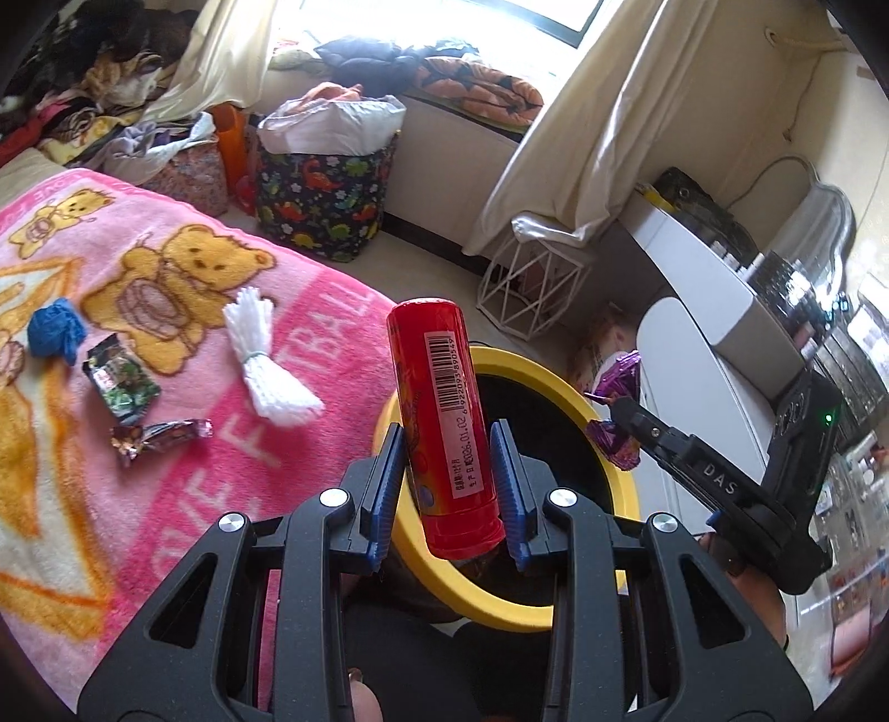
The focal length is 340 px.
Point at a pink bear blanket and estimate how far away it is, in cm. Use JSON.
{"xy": [184, 311], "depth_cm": 26.0}
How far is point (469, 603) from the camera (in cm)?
16.4
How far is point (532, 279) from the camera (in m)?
1.311
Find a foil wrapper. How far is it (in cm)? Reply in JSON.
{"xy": [159, 436], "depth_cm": 16.7}
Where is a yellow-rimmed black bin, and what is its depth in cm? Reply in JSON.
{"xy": [542, 444], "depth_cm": 38.4}
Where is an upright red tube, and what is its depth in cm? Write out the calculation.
Location: (442, 422)
Edges: (407, 435), (485, 422)
Span in pixels = sqrt((485 - 407)**2 + (435 - 422)**2) = 79 px
True span ~ 2.6 cm
Distance from the camera = focal length * true span / span in pixels = 340 * 2.6 / 79 = 11.2 cm
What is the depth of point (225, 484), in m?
0.185
